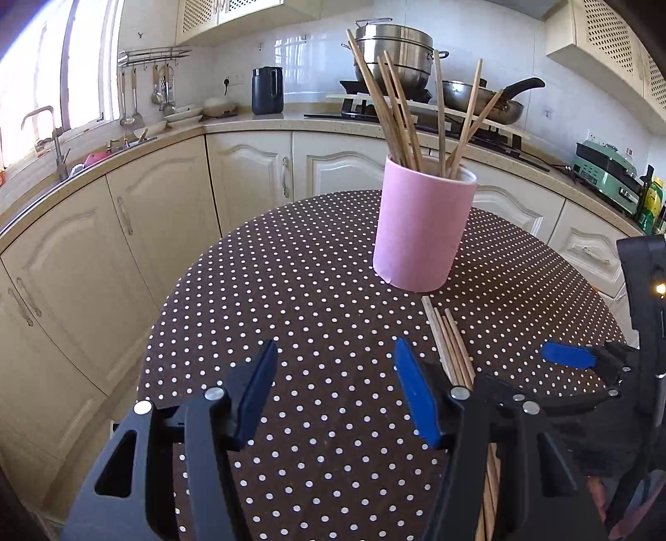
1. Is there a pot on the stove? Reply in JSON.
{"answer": "yes"}
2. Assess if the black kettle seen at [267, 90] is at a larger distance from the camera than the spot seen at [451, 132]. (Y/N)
Y
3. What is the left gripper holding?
Nothing
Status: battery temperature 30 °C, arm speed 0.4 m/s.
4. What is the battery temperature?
The battery temperature is 30 °C.
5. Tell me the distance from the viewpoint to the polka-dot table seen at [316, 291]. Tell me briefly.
Around 0.228 meters.
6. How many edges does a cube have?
Twelve edges
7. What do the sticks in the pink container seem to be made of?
They seem to be made of wood.
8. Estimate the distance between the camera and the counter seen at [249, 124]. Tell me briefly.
Looks like 0.705 meters.
